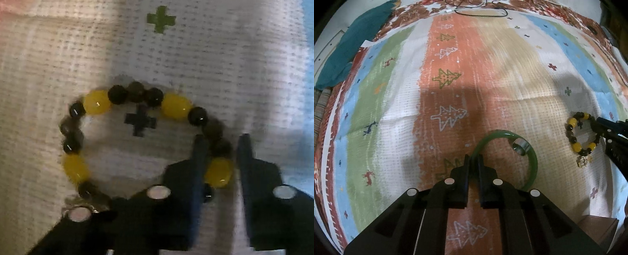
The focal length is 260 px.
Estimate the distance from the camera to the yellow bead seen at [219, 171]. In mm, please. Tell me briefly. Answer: Roughly 116 millimeters from the viewpoint.
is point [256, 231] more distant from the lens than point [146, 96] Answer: no
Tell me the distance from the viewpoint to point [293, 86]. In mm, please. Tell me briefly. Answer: Estimated at 120 millimeters.
